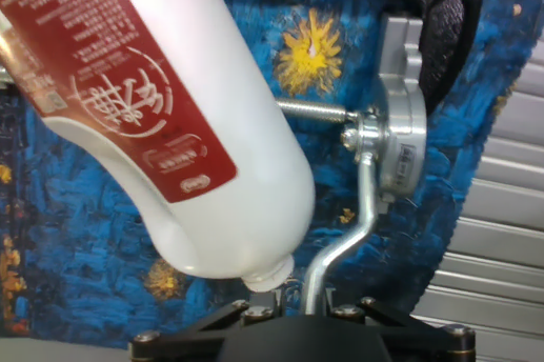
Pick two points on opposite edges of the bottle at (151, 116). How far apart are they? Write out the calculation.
Physical size: about 10.5 cm
Endpoints: (96, 158), (246, 46)
Apparent size = sqrt((246 - 96)^2 + (158 - 46)^2) = 187 px
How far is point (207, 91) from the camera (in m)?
0.23
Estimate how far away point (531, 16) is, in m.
0.32
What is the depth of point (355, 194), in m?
0.39
